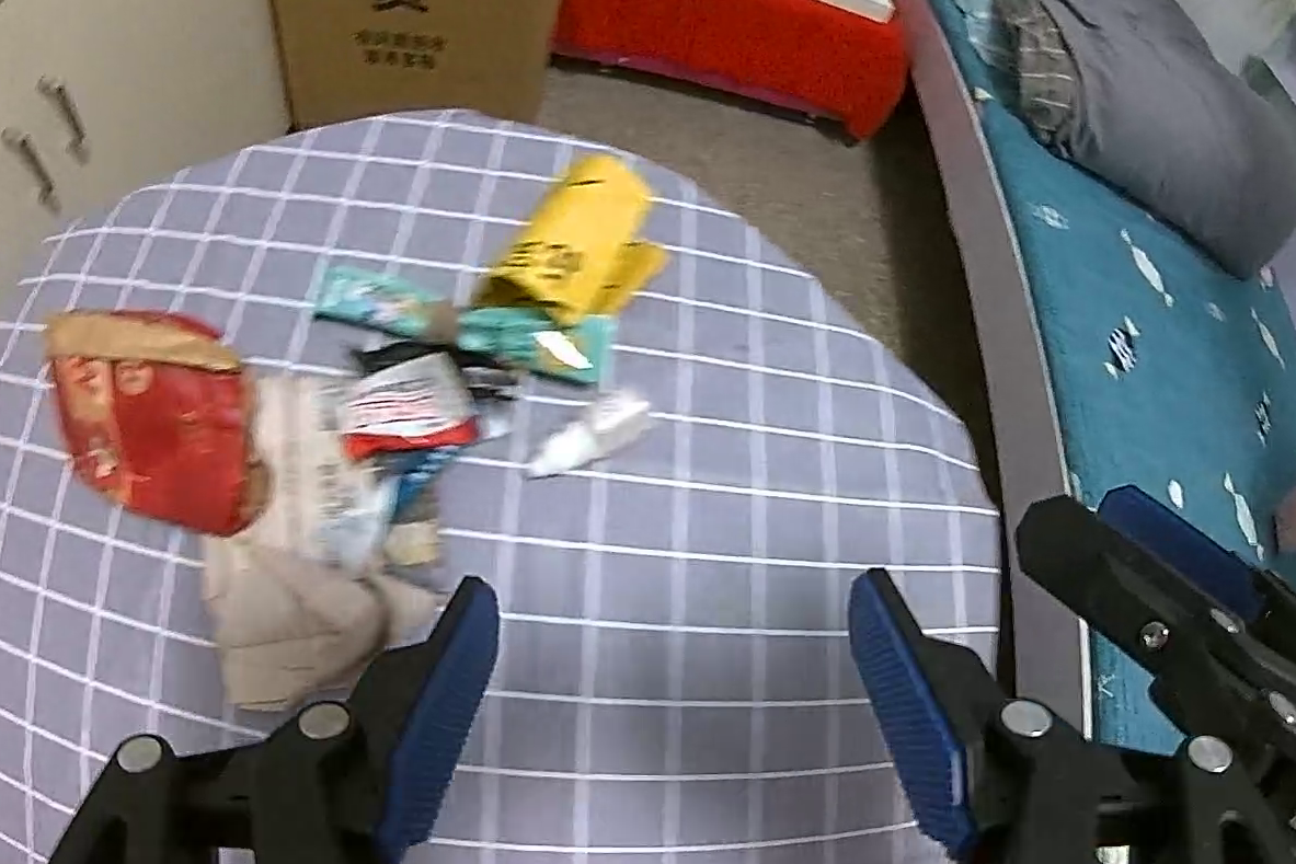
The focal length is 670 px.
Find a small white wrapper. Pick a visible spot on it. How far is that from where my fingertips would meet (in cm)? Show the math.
Where the fingertips would meet: pixel (669, 590), depth ≈ 13.1 cm
Small white wrapper: pixel (589, 437), depth ≈ 28.8 cm
Forward = object depth − fingertip depth = 28.8 − 13.1 = 15.7 cm
Right of the fingertips ≈ -3.4 cm
Down from the fingertips ≈ -2.5 cm
Distance = √(forward² + right² + down²) = √(15.7² + (-3.4)² + (-2.5)²) = 16.3 cm
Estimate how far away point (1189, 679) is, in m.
0.080
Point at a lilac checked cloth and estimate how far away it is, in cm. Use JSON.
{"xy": [665, 668], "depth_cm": 27.5}
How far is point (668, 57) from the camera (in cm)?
129.0
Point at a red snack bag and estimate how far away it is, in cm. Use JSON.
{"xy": [155, 427], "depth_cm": 21.1}
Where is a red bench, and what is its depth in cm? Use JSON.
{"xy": [731, 11], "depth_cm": 117.7}
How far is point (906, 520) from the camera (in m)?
0.334
